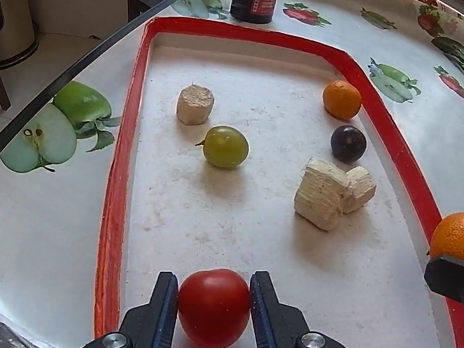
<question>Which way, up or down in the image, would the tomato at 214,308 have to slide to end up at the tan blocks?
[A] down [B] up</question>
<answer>B</answer>
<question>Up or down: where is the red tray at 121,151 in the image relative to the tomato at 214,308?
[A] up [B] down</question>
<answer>A</answer>
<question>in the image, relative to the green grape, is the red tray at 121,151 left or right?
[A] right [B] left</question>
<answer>B</answer>
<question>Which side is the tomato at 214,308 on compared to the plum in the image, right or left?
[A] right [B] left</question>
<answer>B</answer>
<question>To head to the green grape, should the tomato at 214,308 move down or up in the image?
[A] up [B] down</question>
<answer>A</answer>
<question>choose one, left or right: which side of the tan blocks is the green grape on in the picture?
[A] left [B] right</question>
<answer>A</answer>
